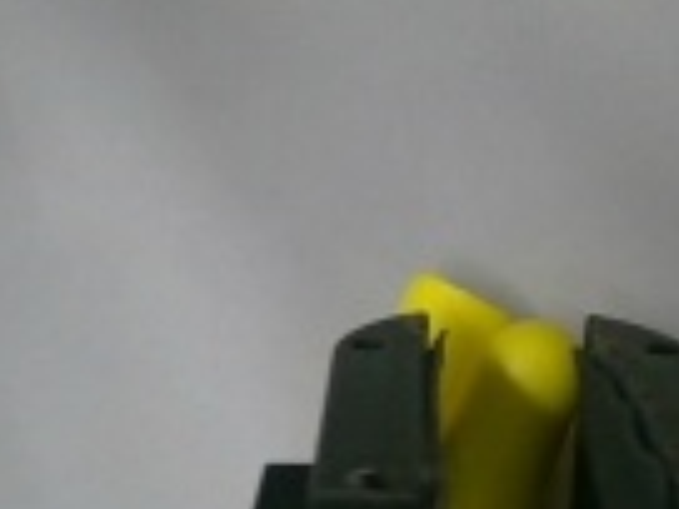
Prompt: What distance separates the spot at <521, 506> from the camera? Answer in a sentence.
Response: The camera is separated from the spot at <521, 506> by 9.3 cm.

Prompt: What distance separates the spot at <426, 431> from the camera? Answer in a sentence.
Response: The camera is separated from the spot at <426, 431> by 7.7 cm.

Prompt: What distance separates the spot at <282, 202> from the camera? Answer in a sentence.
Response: The camera is separated from the spot at <282, 202> by 14.0 cm.

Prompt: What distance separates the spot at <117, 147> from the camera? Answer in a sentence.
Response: The camera is separated from the spot at <117, 147> by 15.4 cm.

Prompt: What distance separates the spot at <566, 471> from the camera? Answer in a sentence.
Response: The camera is separated from the spot at <566, 471> by 9.5 cm.

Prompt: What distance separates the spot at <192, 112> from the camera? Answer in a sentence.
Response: The camera is separated from the spot at <192, 112> by 15.2 cm.

